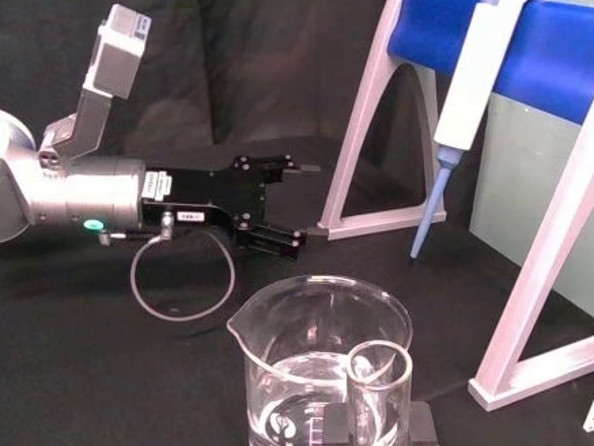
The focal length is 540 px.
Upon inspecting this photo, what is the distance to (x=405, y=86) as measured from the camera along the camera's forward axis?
944mm

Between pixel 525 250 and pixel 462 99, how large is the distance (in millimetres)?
643

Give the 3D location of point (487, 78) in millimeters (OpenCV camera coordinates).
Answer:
(139, -105, 385)

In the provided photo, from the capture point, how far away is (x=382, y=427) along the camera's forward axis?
13.5 cm

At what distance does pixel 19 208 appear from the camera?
1.389 ft

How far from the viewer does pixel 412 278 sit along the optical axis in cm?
54.8

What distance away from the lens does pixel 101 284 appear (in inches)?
20.57

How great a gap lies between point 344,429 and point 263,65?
2.582 feet

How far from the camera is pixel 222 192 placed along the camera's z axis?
1.454ft

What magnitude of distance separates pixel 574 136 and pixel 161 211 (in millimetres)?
661

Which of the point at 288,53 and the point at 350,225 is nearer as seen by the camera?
the point at 350,225

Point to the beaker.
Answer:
(318,369)

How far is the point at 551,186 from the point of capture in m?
0.862

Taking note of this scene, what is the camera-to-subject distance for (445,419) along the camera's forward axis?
0.383m

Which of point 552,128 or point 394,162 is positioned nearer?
point 552,128

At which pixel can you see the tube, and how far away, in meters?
[378,431], 0.135 meters

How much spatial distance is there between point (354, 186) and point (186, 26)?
0.335m

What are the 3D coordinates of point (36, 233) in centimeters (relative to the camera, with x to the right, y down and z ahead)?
(-28.6, 1.2, 60.9)
